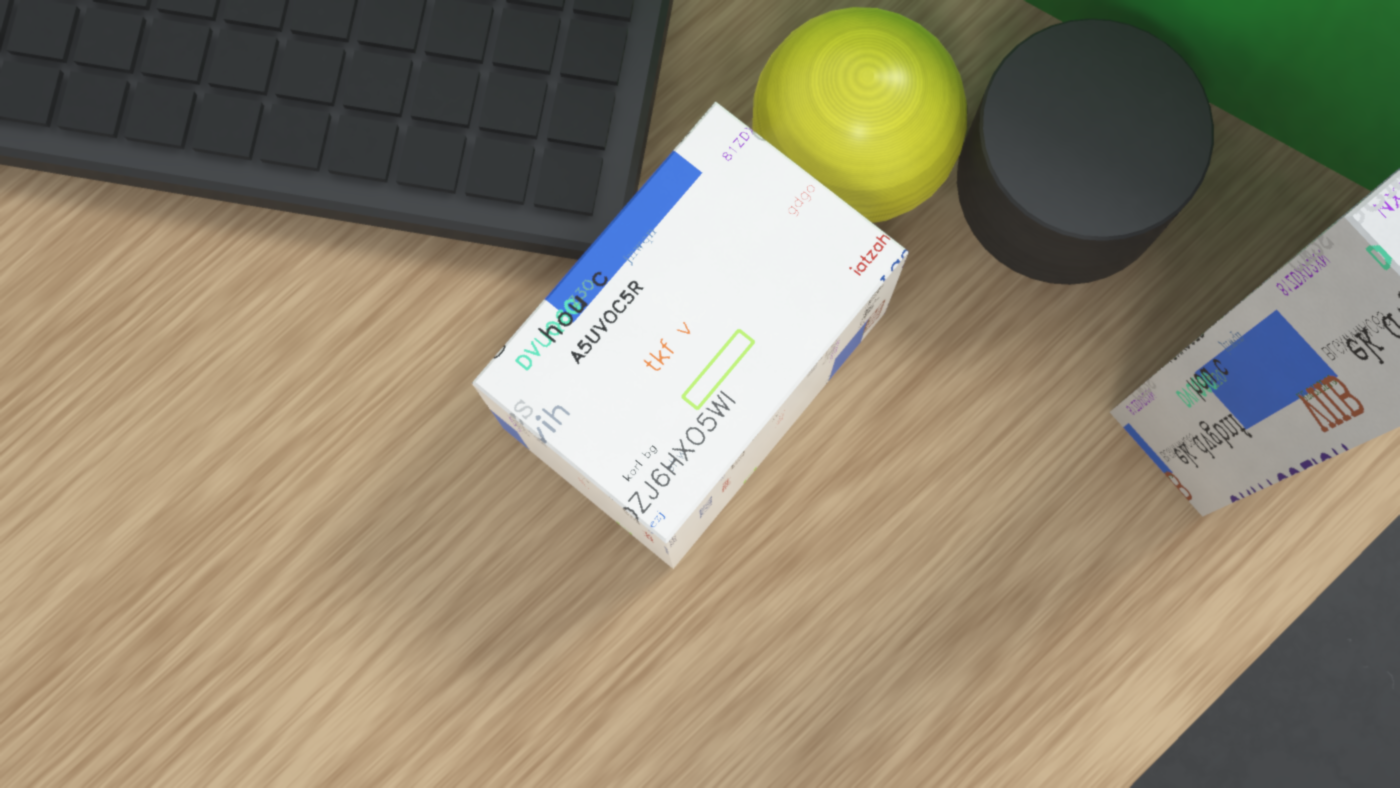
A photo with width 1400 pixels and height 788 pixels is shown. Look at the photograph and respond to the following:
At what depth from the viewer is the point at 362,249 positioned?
0.48 metres

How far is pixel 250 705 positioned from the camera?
45.3 cm

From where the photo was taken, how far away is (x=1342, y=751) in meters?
1.13

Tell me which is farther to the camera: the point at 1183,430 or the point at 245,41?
the point at 245,41

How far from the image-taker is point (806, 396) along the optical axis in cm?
44.4

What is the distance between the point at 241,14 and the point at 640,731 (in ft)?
0.74

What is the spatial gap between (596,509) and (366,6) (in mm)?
153

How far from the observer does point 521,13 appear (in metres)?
0.47

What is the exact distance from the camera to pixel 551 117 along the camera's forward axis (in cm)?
46.7

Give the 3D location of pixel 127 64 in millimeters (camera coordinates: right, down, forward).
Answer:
(-158, -91, 471)

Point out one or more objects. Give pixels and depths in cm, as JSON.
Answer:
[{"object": "ball", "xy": [865, 108], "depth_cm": 42.5}]

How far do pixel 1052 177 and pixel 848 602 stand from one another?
4.86 inches

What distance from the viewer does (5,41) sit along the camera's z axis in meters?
0.48

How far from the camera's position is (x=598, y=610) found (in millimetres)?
457

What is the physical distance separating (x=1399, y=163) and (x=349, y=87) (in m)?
0.28

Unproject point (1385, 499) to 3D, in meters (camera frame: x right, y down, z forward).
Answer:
(0.185, 0.028, 0.460)

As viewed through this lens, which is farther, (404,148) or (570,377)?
(404,148)
